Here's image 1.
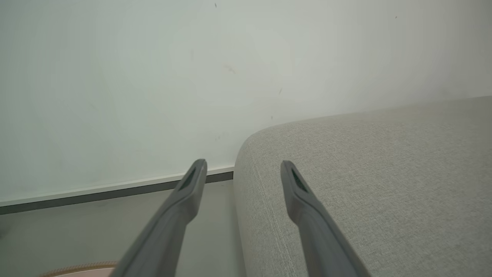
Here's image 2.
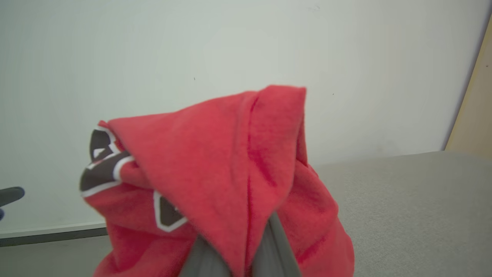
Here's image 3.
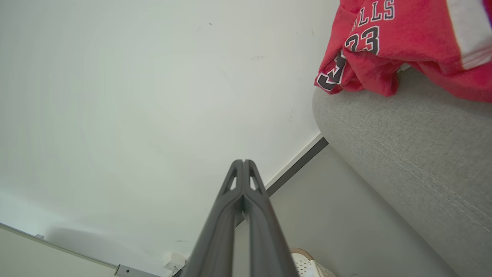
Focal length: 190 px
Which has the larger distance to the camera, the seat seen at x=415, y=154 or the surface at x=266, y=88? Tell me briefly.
It would be the surface at x=266, y=88.
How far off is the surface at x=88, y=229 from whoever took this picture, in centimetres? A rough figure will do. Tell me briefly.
It's 90 cm away.
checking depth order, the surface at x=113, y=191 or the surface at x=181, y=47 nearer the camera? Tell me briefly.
Looks like the surface at x=181, y=47.
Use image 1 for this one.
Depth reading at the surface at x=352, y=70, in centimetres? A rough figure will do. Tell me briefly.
The depth is 61 cm.
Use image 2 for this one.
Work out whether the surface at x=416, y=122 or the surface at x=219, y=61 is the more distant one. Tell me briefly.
Probably the surface at x=416, y=122.
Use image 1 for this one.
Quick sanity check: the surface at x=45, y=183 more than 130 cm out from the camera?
no
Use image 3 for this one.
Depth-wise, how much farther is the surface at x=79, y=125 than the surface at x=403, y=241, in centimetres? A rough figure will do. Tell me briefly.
Around 24 cm deeper.
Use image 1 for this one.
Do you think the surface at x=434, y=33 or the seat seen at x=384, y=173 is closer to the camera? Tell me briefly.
That's the seat seen at x=384, y=173.
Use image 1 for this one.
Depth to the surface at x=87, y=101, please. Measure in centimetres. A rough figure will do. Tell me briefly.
55 cm, roughly.
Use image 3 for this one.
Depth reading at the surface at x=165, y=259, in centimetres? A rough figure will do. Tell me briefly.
I'd say 105 cm.
